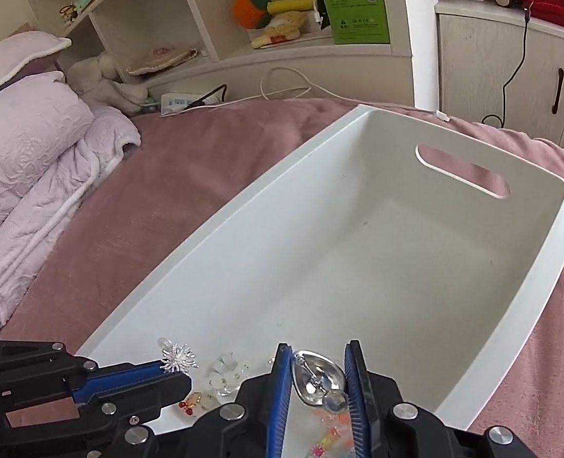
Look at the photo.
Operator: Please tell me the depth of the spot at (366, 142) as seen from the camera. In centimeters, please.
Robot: About 24.2 centimeters.
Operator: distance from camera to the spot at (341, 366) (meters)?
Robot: About 0.203 meters.
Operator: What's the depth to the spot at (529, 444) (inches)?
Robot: About 4.5 inches.
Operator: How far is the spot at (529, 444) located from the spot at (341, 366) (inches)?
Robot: About 5.8 inches.
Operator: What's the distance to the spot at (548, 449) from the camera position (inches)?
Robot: About 4.2 inches.
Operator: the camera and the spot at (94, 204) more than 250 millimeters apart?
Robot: Yes.
